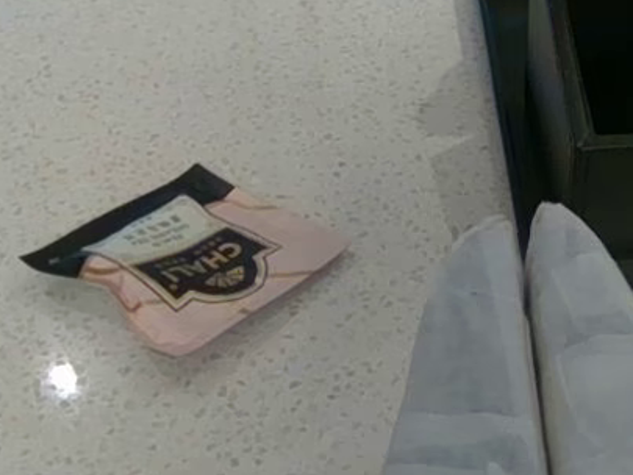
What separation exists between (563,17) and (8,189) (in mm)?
241

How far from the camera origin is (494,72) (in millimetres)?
469

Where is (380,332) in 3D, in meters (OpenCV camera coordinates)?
(0.023, 0.034, 0.365)

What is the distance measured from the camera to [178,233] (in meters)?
0.406

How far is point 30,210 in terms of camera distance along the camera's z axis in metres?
0.437

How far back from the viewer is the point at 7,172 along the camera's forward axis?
1.507 feet

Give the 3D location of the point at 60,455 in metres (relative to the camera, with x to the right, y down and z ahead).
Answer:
(-0.084, 0.072, 0.340)

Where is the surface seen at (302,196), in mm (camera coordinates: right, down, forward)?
(-6, -17, 427)

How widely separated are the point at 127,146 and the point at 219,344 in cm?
13.4

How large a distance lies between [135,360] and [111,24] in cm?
24.3

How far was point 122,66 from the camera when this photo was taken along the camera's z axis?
51.8 cm

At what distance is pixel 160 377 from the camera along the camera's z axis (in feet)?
1.182

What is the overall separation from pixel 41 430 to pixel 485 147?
21.5cm

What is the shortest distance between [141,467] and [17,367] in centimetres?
6.9

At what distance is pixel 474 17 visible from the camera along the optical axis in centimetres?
52.5

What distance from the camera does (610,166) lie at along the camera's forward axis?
0.333m

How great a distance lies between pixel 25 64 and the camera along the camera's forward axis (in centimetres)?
52.5
